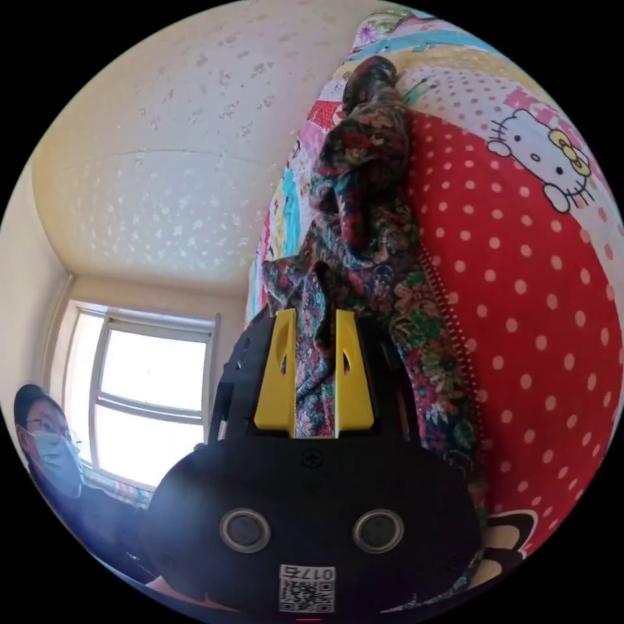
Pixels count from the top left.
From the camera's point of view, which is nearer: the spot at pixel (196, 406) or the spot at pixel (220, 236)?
spot at pixel (220, 236)
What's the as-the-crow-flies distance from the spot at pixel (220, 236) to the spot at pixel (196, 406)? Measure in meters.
1.4
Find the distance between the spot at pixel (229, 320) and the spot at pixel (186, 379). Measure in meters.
0.7
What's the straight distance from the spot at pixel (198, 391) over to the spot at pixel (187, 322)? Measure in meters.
0.6
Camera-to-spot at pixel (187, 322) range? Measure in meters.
1.4
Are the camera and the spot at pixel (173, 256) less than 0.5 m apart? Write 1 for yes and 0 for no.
0
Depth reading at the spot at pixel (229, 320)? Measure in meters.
1.5
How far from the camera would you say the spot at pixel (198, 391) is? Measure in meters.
1.3
